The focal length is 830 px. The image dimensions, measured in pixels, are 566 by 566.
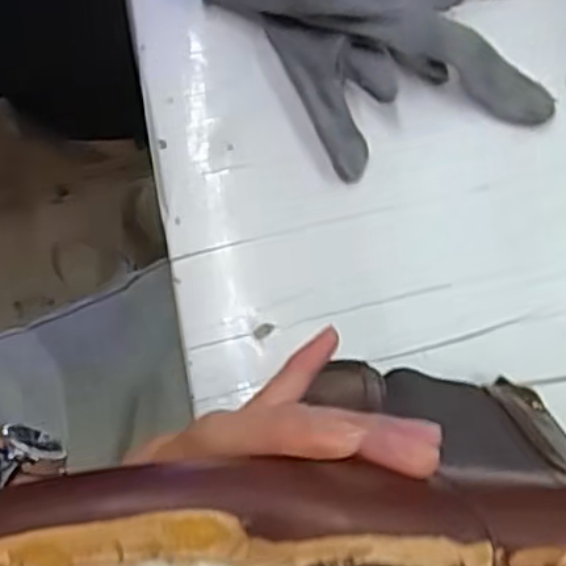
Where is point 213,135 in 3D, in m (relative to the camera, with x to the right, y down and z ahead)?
(-0.036, -0.072, 0.419)

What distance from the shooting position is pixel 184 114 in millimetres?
424

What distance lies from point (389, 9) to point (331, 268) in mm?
118

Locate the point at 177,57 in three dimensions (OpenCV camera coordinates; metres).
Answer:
(-0.056, -0.115, 0.436)

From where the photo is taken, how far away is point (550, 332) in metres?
0.39

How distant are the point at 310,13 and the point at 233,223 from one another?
10.5cm

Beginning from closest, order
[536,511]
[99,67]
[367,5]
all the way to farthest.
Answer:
[536,511]
[367,5]
[99,67]

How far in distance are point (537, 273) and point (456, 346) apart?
0.166ft

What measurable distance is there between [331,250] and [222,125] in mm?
84

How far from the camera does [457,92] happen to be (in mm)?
423

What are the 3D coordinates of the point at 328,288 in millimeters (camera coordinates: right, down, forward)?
(20, 3, 397)

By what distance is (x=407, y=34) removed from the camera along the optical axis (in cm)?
40.1

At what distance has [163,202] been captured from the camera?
0.41 metres

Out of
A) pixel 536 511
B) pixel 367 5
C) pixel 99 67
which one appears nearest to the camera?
pixel 536 511

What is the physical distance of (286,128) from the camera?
0.42 metres

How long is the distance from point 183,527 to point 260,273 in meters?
0.22

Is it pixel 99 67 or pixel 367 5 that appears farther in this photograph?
pixel 99 67

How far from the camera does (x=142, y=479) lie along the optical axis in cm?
19.8

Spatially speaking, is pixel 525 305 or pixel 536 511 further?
pixel 525 305

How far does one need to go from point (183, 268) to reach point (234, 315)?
0.115 ft

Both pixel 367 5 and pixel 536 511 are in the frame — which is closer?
pixel 536 511

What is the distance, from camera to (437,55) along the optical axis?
40.8 cm

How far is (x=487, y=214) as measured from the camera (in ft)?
1.34
